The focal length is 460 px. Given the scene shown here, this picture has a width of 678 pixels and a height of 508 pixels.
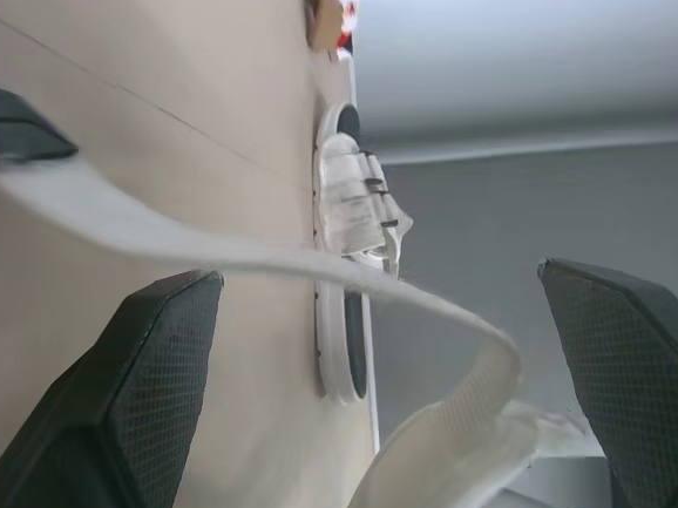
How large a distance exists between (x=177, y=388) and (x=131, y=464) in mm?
15

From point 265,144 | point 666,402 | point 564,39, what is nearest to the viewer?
point 666,402

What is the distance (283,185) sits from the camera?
30.7cm

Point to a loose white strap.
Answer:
(202, 245)

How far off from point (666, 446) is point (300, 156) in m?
0.326

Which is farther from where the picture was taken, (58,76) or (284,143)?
(284,143)

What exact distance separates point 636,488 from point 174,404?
72 mm

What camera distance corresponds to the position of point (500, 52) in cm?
87.6

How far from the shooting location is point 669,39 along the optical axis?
808 mm

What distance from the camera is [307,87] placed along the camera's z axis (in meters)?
0.408

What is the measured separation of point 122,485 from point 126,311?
0.082ft

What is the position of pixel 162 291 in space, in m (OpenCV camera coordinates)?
(-0.029, 0.006, 0.077)

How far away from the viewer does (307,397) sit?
333 millimetres

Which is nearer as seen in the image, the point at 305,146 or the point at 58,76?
the point at 58,76

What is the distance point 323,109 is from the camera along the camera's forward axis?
0.469m

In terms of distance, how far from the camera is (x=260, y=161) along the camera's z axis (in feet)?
0.862

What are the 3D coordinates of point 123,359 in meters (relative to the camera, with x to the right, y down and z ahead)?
(-0.029, 0.014, 0.063)

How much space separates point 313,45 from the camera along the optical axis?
422mm
